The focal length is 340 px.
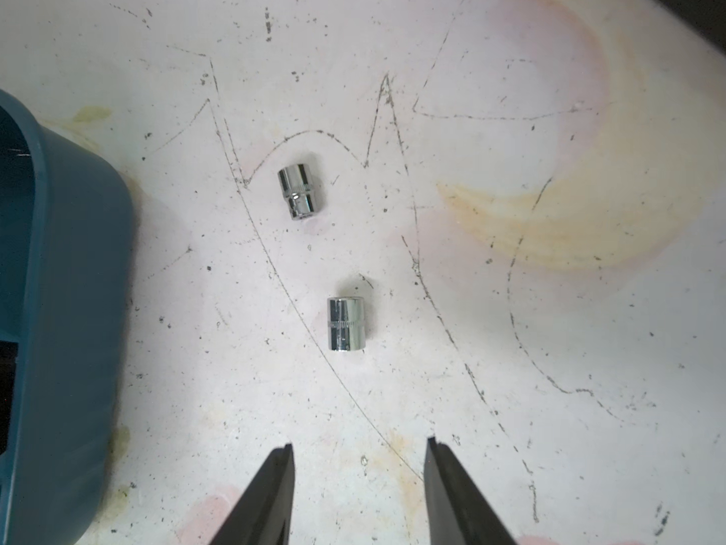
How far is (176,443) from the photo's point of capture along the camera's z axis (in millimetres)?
199

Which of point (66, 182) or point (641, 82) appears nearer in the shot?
point (66, 182)

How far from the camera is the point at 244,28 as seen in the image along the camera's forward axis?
0.204 meters

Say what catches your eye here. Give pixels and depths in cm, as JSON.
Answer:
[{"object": "stepped socket", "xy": [301, 192], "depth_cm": 18.0}, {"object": "smooth round socket", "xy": [346, 323], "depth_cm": 17.4}]

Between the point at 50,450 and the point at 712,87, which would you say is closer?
the point at 50,450

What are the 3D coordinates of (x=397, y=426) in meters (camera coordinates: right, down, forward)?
(0.019, 0.079, 0.186)

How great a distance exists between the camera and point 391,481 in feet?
0.607

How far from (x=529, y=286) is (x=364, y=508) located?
0.144m

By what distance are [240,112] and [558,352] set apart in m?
0.219

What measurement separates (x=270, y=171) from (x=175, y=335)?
0.109m

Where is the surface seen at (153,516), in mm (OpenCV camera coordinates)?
(-126, 137, 199)

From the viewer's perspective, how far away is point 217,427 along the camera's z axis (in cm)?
19.7

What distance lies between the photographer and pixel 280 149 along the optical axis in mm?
198

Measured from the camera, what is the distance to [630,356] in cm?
17.3

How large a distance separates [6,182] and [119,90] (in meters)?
0.095

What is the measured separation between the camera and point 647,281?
174mm

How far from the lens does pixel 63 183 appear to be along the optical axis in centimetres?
14.8

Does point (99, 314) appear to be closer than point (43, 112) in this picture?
Yes
